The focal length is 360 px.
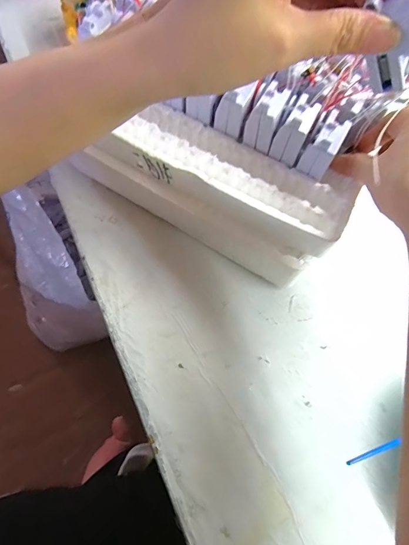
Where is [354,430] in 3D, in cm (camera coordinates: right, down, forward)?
(11.6, 12.2, 27.6)

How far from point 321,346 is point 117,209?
22.5 cm

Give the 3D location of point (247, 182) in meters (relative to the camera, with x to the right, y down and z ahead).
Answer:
(0.035, -0.074, 0.295)

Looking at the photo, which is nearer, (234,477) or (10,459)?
(234,477)

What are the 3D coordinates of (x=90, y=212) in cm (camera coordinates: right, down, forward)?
(-10.8, -5.7, 33.8)

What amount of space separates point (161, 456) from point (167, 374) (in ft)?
0.191

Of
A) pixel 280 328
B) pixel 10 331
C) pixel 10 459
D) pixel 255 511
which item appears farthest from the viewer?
pixel 10 331

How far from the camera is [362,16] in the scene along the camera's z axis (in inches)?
6.78

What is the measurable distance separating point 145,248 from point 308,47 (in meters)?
0.207

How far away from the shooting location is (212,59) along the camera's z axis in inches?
6.84

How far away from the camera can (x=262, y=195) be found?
0.293 meters

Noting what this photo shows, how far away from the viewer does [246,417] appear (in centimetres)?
27.3

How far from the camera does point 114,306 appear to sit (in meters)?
0.299

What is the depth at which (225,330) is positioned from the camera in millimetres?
302

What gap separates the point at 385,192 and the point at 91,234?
242 mm

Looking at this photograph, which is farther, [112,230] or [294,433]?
[112,230]

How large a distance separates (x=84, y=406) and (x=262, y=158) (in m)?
0.880

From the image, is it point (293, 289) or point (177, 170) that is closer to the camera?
point (177, 170)

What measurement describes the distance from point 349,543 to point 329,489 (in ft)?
0.115

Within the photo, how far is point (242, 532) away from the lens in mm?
243

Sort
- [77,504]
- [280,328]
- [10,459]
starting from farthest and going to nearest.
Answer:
[10,459], [77,504], [280,328]

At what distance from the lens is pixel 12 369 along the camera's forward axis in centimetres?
96.8

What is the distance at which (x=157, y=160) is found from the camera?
0.283 meters
